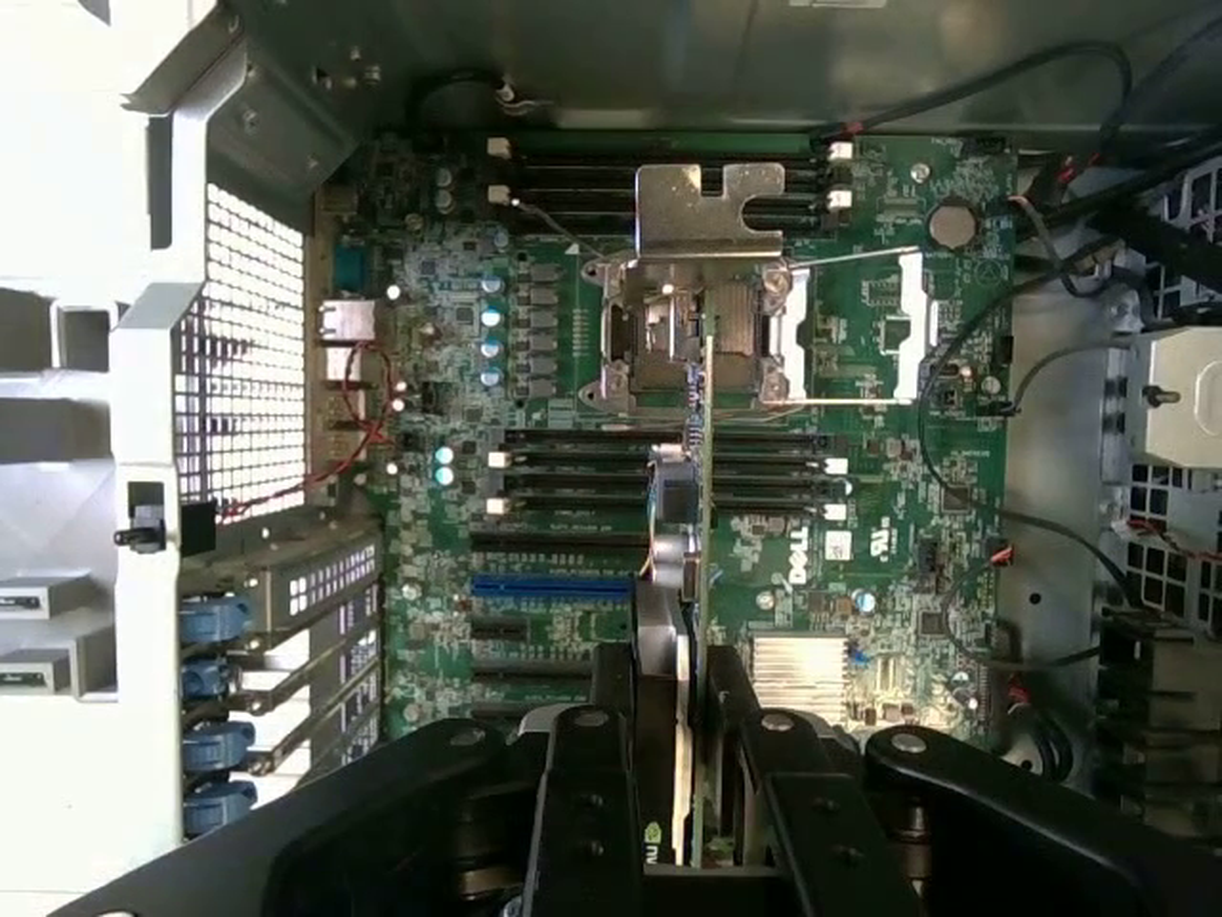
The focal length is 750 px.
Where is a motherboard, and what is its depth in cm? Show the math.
Location: (537, 392)
Edge pixels: (385, 433), (1003, 439)
Size in pixels = sqrt((1003 - 385)^2 + (439 - 433)^2) = 618 px
True size ≈ 27.9 cm
Depth = focal length * true size / size in pixels = 750 * 27.9 / 618 = 33.9 cm
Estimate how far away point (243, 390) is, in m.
0.255
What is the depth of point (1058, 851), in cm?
8.2
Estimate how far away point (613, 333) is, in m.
0.337
